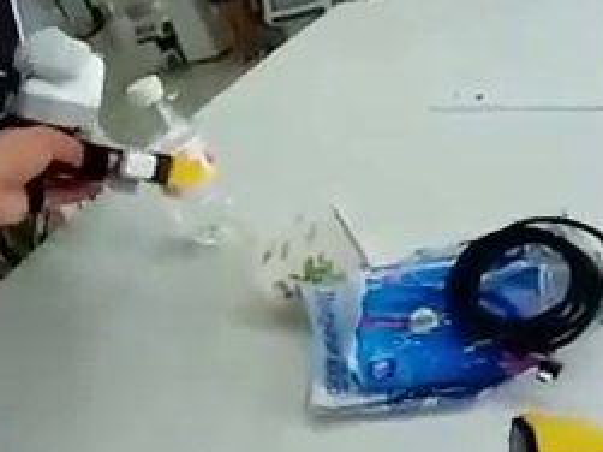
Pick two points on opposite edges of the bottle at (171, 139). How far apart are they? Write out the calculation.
True span ≈ 17.7 cm
Edge pixels: (146, 78), (215, 245)
Apparent span = √((215 − 146)² + (245 − 78)²) = 181 px
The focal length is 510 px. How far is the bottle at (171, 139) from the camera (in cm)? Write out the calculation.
Distance from the camera = focal length × true span ÷ apparent span = 510 × 17.7 ÷ 181 = 49.9 cm
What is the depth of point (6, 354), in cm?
48.6
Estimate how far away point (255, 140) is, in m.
0.687
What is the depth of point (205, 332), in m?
0.404
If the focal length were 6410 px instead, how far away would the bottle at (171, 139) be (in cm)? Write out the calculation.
Distance from the camera = focal length × true span ÷ apparent span = 6410 × 17.7 ÷ 181 = 626.8 cm
